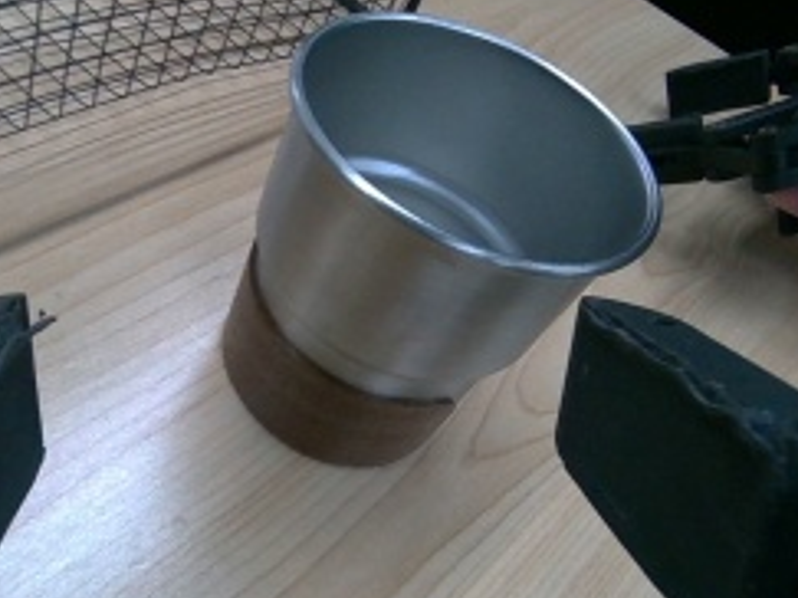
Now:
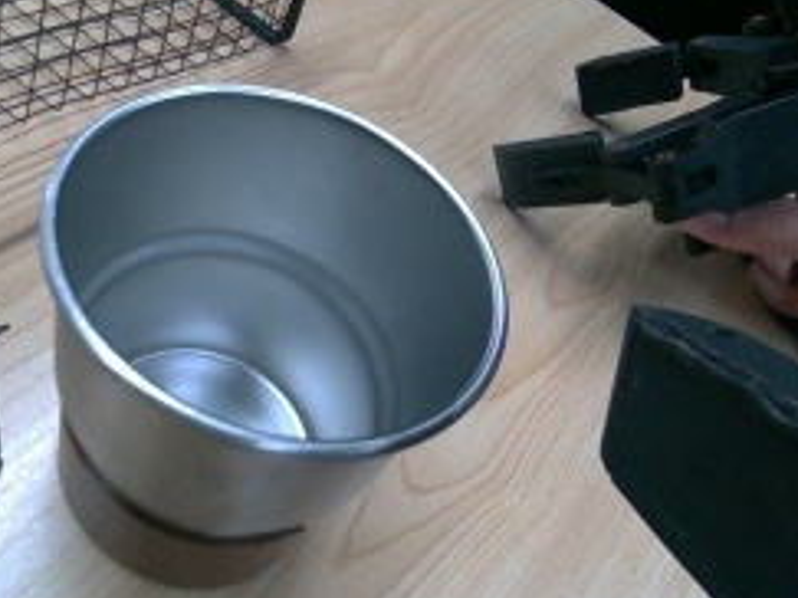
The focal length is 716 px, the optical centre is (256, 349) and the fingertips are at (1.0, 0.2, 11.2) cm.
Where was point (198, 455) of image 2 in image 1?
[416, 274]
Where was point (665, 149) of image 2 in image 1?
[766, 125]
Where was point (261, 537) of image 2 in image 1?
[422, 401]
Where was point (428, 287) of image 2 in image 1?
[575, 200]
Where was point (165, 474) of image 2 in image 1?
[371, 309]
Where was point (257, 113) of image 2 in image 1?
[436, 43]
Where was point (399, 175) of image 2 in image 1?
[559, 103]
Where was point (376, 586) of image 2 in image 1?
[499, 484]
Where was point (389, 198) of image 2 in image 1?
[544, 124]
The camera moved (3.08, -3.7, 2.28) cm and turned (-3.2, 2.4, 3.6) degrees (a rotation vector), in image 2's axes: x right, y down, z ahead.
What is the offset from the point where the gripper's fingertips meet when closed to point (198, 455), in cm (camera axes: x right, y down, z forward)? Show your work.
Same point in image 1: (416, 274)
Lens distortion: small
Without the rotation = (416, 274) rotated by (3.2, -2.4, -3.6) degrees = (380, 225)
Shift in y = 225 - 455 = -230 px
Pixels from centre = 225 - 349 = -124 px
Depth = (focal length * move down - pixels from centre * move ahead) / shift = (716 * (-3.7) - (-124) * 2.28) / (-230) = (-2649.2 - (-282.72)) / (-230) = -2366.48 / (-230) = 10.3 cm
Right of the camera = (x - centre x) * depth / focal length = (198 - 256) * 10.3 / 716 = -0.8 cm
Down from the camera = (y - centre y) * depth / focal length = (455 - 349) * 10.3 / 716 = 1.5 cm
From the fingertips = (right, down, depth) - fingertips = (-0.8, 1.5, 10.3) - (1.0, 0.2, 11.2) = (-1.8, 1.3, -0.9) cm
Would the fingertips close on that exact spot? maybe
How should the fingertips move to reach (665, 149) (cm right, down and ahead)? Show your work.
Same point in image 1: (766, 125)
Lens distortion: small
Without the rotation = (766, 125) rotated by (3.2, -2.4, -3.6) degrees = (716, 57)
Shift in y = 57 - 149 = -92 px
Pixels from centre = 57 - 349 = -292 px
Depth = (focal length * move down - pixels from centre * move ahead) / shift = (716 * (-3.7) - (-292) * 2.28) / (-92) = (-2649.2 - (-665.76)) / (-92) = -1983.44 / (-92) = 21.6 cm
Right of the camera: about 12.5 cm
Down from the camera: about -6.1 cm
From the fingertips = (right, down, depth) - fingertips = (12.5, -6.1, 21.6) - (1.0, 0.2, 11.2) = (11.5, -6.3, 10.4) cm
Would the fingertips close on that exact spot? no
